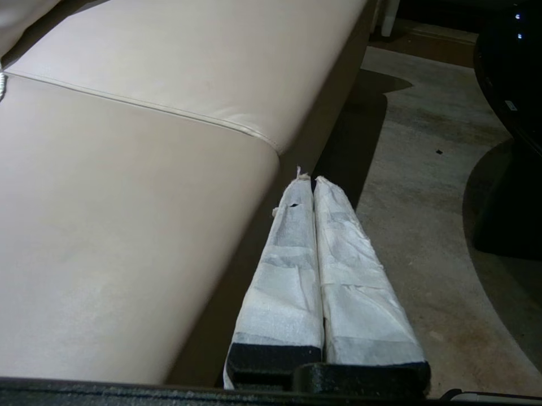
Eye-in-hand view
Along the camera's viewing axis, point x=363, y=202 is 0.983 meters out.
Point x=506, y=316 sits 0.770 meters from the camera.
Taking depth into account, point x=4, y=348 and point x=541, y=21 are 1.004 meters apart.
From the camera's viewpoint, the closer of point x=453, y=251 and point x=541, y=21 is point x=541, y=21.
